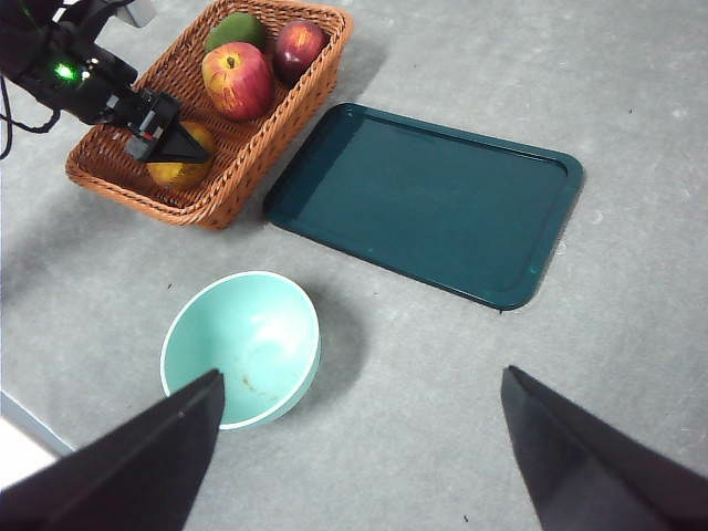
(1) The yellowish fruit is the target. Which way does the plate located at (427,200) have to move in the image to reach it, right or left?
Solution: Left
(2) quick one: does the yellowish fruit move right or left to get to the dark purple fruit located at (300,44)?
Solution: Right
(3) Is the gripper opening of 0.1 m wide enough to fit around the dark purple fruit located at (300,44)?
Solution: Yes
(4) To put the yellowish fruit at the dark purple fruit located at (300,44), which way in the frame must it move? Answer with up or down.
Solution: Up
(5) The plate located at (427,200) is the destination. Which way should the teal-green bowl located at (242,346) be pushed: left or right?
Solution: Right
